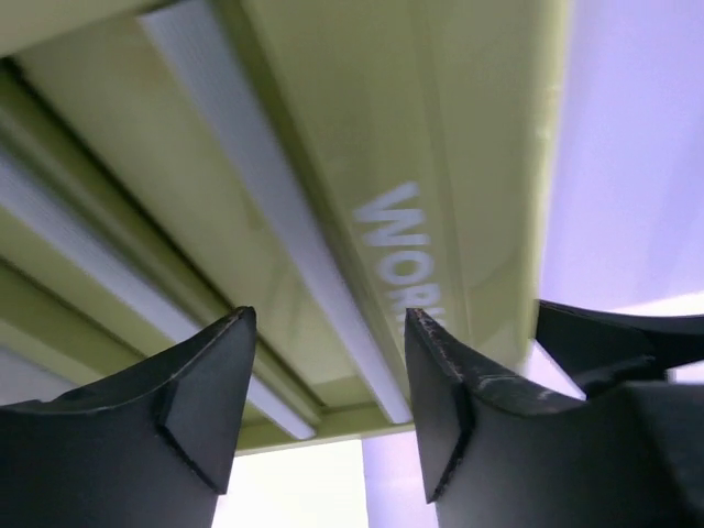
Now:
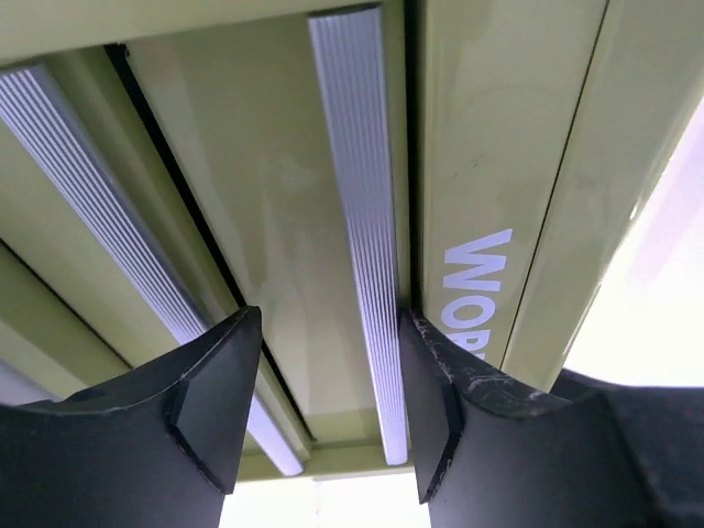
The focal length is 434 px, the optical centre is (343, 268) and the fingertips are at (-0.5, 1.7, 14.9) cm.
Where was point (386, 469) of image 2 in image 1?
[393, 427]
